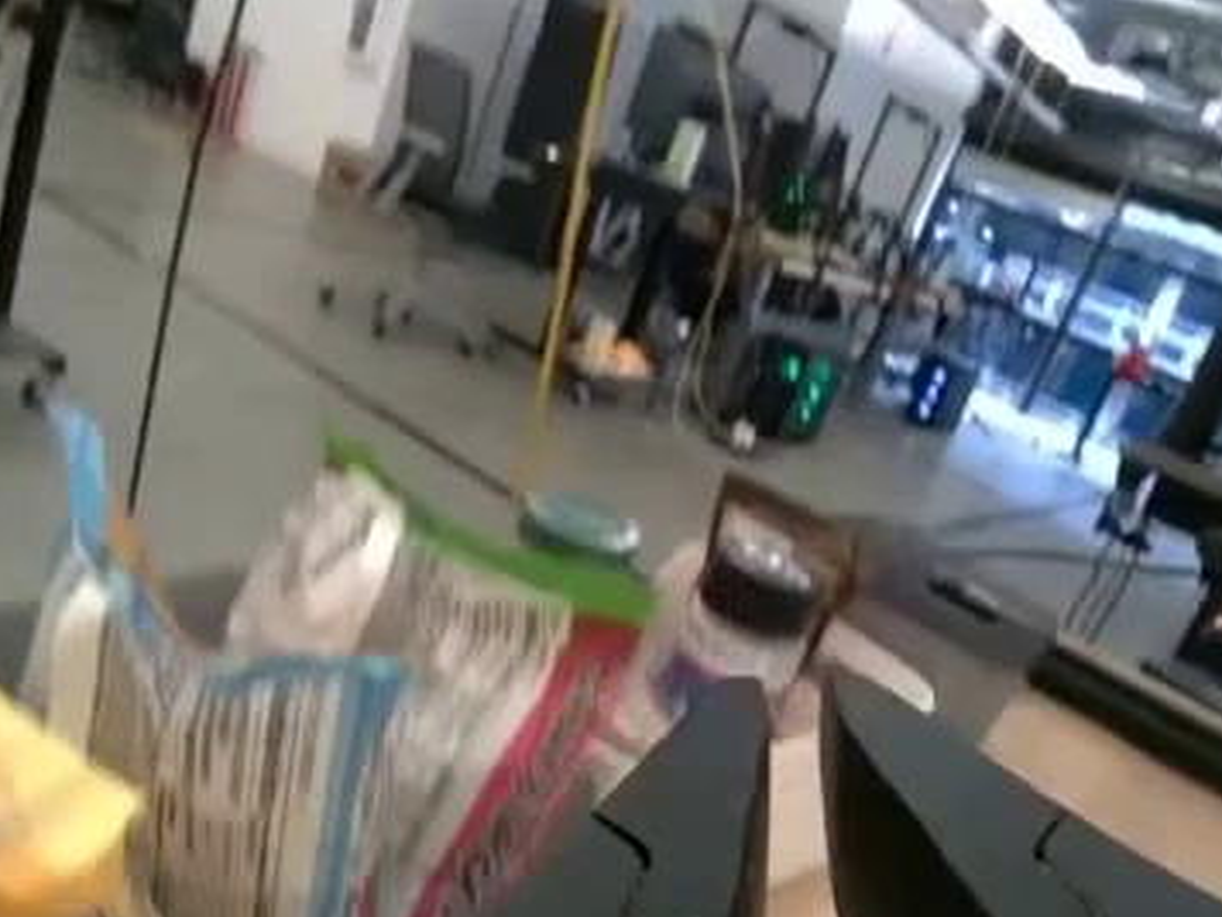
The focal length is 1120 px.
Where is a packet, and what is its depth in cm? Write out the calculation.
Pixel: (248, 733)
Edges: (30, 669), (392, 711)
Size in pixels = √((392 - 30)² + (711 - 669)²) = 364 px
Real size ≈ 7.3 cm
Distance = focal length × real size / size in pixels = 1120 × 7.3 / 364 = 22.5 cm
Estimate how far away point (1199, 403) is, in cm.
118.4
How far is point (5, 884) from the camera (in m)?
0.15
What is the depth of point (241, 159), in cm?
536.8
